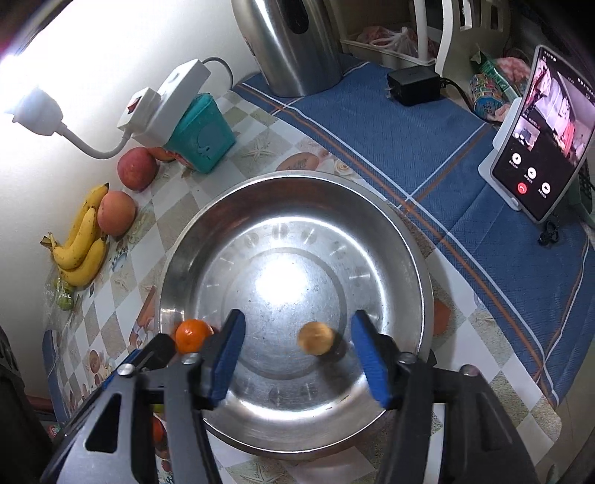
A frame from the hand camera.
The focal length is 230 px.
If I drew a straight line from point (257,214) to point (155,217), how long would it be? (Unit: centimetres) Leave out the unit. 17.1
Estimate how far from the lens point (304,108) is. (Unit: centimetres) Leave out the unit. 25.9
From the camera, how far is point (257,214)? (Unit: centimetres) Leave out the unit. 21.0
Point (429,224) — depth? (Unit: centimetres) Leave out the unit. 16.8
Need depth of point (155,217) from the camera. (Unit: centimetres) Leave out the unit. 27.0
